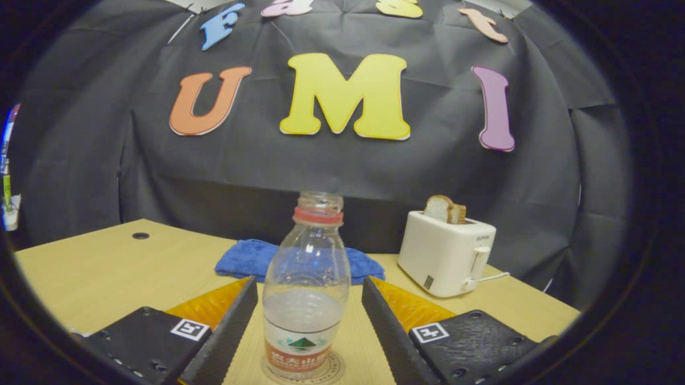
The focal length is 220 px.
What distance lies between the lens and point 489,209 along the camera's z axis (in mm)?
516

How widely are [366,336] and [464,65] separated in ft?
2.675

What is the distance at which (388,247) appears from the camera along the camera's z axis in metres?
0.581

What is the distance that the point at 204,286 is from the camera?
0.905 ft

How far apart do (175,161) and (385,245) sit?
77.7cm

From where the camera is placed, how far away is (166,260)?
31.3cm

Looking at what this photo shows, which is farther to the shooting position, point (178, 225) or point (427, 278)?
point (178, 225)

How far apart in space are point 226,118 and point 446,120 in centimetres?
66.1

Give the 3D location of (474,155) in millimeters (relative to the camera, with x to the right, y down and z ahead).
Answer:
(372, -110, 495)

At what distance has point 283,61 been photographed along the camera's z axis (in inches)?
21.48

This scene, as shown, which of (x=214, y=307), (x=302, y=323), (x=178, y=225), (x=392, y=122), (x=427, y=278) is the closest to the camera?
(x=214, y=307)

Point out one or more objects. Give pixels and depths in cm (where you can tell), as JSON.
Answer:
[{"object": "round coaster", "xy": [325, 374]}, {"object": "blue cloth", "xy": [245, 258], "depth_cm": 35.4}, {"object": "white toaster", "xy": [445, 255], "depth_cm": 34.0}, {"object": "clear water bottle", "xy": [304, 301]}]

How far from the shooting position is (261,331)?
0.211 m

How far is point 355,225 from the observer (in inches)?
22.20

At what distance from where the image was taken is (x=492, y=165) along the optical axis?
0.488m

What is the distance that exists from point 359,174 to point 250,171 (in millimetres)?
305

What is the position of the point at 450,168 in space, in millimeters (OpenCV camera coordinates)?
(292, -70, 513)

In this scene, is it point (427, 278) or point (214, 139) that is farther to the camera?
point (214, 139)
